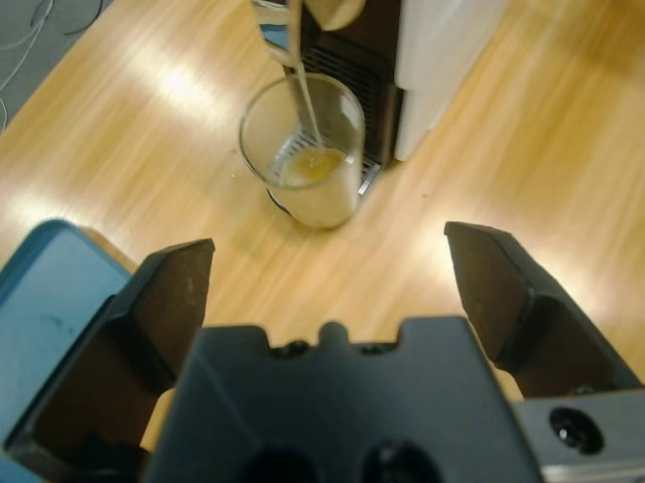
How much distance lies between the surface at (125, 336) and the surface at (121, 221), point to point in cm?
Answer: about 27.4 cm
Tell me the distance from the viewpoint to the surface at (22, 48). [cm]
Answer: about 139.7 cm
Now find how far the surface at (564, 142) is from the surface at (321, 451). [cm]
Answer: about 33.3 cm
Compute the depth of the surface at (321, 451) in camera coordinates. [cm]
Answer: about 4.1 cm
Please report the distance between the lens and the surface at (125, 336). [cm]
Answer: about 7.4 cm
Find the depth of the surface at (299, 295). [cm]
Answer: about 26.1 cm
